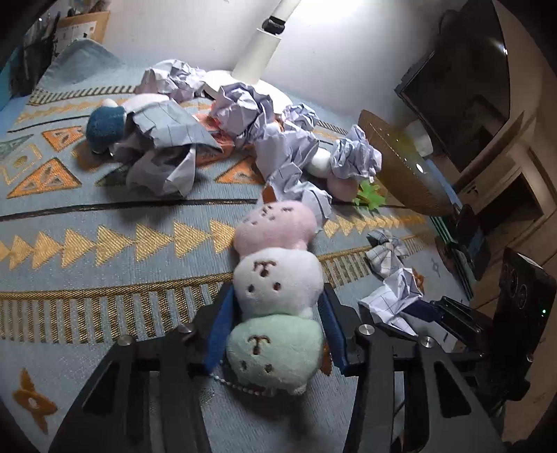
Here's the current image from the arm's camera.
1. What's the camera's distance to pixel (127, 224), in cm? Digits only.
11.4
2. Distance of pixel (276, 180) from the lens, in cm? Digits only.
16.5
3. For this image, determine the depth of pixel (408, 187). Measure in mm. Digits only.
270
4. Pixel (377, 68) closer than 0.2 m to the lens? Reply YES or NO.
NO
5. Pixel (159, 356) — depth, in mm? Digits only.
62
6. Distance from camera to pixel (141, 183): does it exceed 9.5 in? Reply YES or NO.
NO
